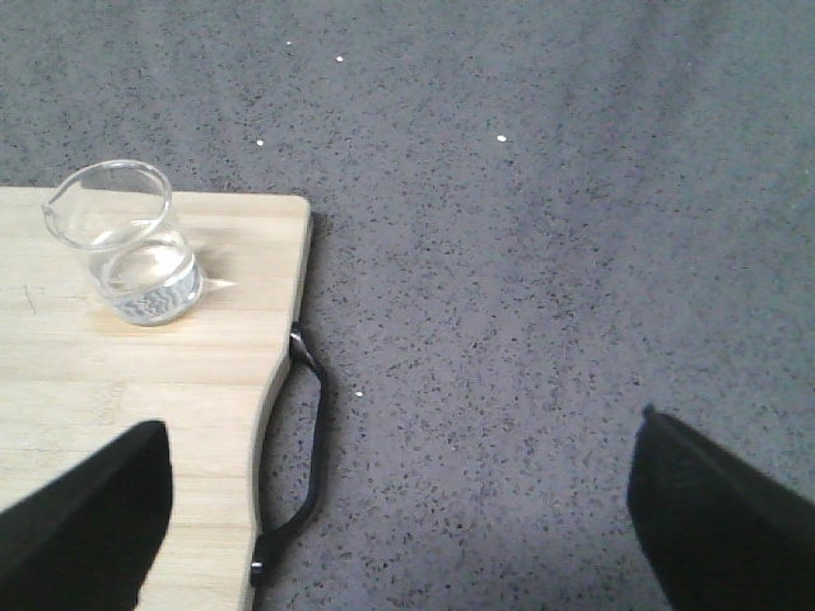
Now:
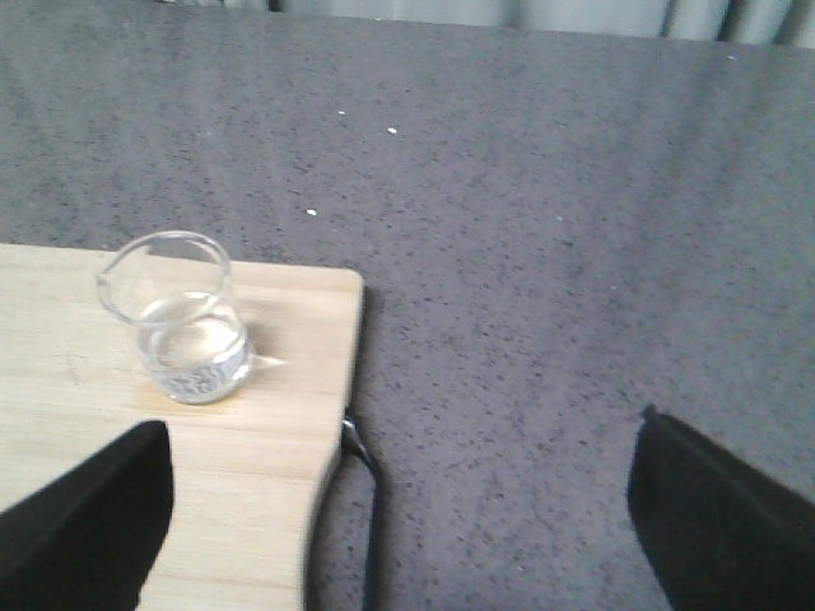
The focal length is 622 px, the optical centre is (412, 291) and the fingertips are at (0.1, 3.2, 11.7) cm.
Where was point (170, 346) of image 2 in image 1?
[121, 272]
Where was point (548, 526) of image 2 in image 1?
[479, 411]
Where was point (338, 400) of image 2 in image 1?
[286, 315]
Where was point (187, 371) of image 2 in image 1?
[139, 295]
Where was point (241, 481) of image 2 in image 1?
[195, 390]
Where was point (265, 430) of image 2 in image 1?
[217, 345]
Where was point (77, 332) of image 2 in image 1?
[33, 266]
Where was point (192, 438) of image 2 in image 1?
[149, 356]
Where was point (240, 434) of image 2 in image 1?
[193, 350]
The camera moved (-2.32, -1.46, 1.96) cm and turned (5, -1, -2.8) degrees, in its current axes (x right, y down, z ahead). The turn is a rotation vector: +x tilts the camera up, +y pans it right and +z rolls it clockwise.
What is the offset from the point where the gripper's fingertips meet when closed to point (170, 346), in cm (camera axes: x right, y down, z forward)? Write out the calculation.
In image 1: (121, 272)
Lens distortion: small
Without the rotation = (121, 272) rotated by (-5, 1, 2.8) degrees = (134, 312)
Disparity in x = 134 - 170 = -36 px
Pixels from centre = 134 - 412 = -278 px
Depth = (focal length × move right - pixels from centre × move ahead) / disparity = (622 × (-2.32) - (-278) × 1.96) / (-36) = (-1443.04 - (-544.88)) / (-36) = -898.16 / (-36) = 24.9 cm
Right of the camera = (x - centre x) × depth / focal length = (170 - 412) × 24.9 / 622 = -9.7 cm
Down from the camera = (y - centre y) × depth / focal length = (346 - 291) × 24.9 / 622 = 2.2 cm
From the fingertips = (right, down, depth) - fingertips = (-9.7, 2.2, 24.9) - (0.1, 3.2, 11.7) = (-9.8, -1.0, 13.2) cm
Between the fingers? no
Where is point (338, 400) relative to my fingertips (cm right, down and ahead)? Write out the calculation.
In image 1: (286, 315)
Lens distortion: small
Without the rotation = (286, 315) rotated by (-5, 1, 2.8) degrees = (294, 364)
Disparity in x = 294 - 338 = -44 px
Pixels from centre = 294 - 412 = -118 px
Depth = (focal length × move right - pixels from centre × move ahead) / disparity = (622 × (-2.32) - (-118) × 1.96) / (-44) = (-1443.04 - (-231.28)) / (-44) = -1211.76 / (-44) = 27.5 cm
Right of the camera = (x - centre x) × depth / focal length = (338 - 412) × 27.5 / 622 = -3.3 cm
Down from the camera = (y - centre y) × depth / focal length = (400 - 291) × 27.5 / 622 = 4.8 cm
From the fingertips = (right, down, depth) - fingertips = (-3.3, 4.8, 27.5) - (0.1, 3.2, 11.7) = (-3.4, 1.6, 15.8) cm
Between the fingers? no
